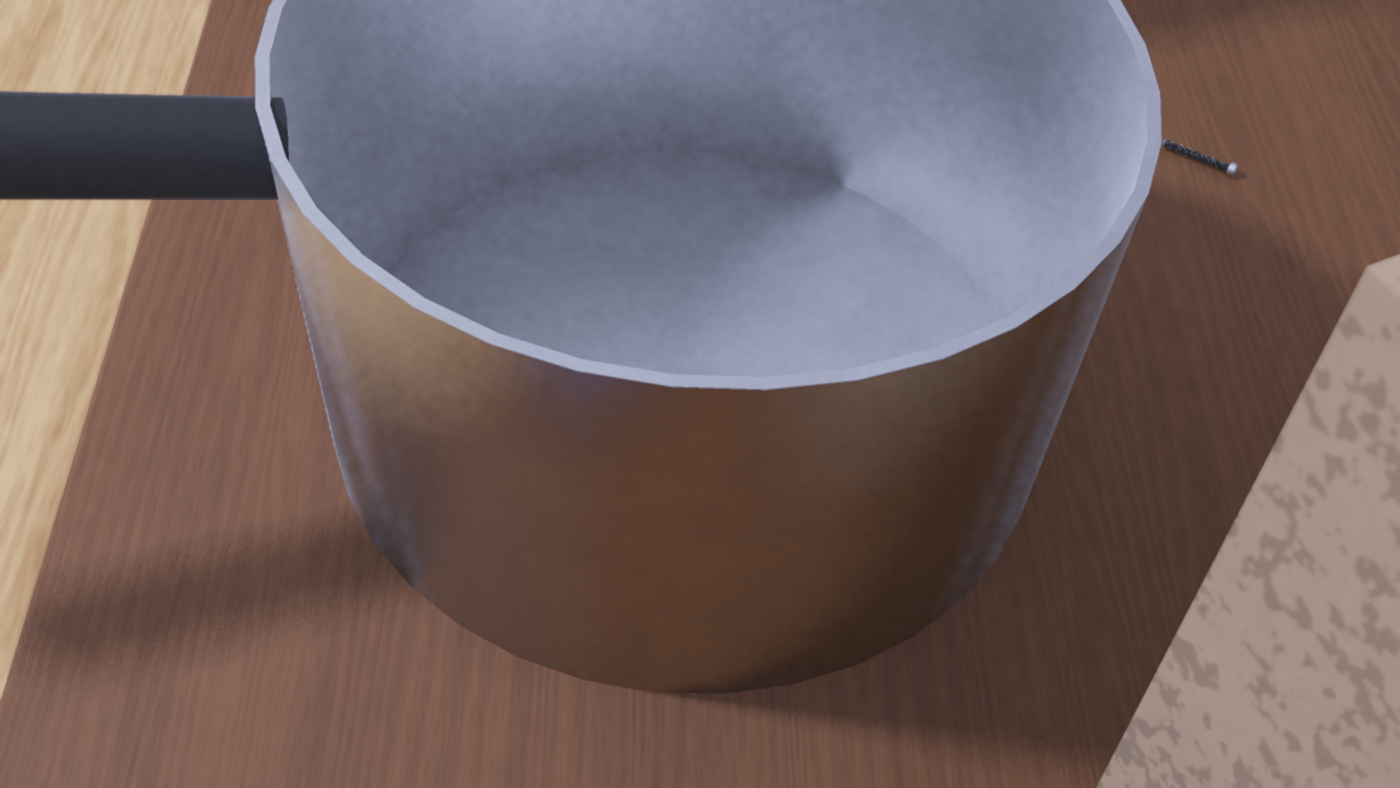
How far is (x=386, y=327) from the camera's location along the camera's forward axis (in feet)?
1.043

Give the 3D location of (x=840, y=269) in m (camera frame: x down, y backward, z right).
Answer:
(-0.037, -0.475, 0.041)

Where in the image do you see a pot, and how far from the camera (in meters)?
(671, 260), 0.473 meters

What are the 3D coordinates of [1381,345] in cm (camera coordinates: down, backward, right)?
(-0.5, -17.4, 7.4)

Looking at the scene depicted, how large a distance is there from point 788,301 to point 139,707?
0.206 m

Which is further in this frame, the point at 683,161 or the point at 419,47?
the point at 683,161

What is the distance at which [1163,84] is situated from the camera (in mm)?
547

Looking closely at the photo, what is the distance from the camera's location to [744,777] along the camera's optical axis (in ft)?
1.217

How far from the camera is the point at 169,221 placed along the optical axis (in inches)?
18.83

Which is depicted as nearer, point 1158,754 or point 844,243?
point 1158,754

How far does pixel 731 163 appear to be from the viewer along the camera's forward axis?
0.503 metres

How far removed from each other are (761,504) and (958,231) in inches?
6.93

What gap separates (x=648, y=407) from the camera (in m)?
0.301

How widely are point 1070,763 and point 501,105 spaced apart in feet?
0.792

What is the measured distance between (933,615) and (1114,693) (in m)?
0.047

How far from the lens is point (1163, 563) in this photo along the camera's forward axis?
1.368ft

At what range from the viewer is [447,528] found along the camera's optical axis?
0.360m

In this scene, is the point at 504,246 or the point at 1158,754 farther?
the point at 504,246
